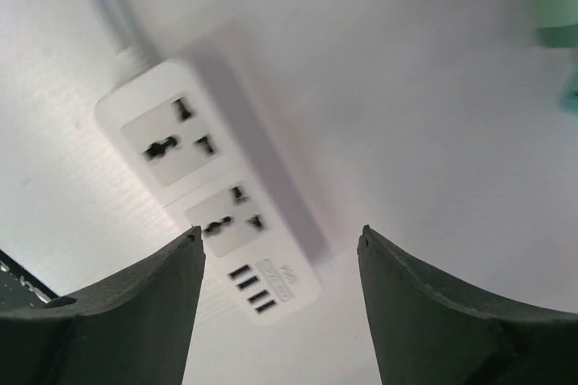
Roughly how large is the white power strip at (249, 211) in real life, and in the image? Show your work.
Physical size ≈ 15.4 cm
Endpoints: (142, 74), (316, 297)
Size in pixels = sqrt((316 - 142)^2 + (297 - 74)^2) = 283 px
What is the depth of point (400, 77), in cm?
19.8
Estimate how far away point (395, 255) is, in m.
0.11
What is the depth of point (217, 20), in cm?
16.8
